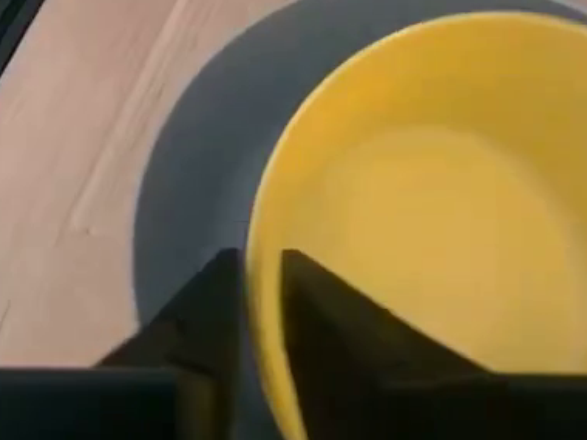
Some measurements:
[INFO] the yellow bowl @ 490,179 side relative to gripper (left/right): right
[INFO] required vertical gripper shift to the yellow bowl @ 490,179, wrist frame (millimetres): up 6
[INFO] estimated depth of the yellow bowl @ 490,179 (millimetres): 144
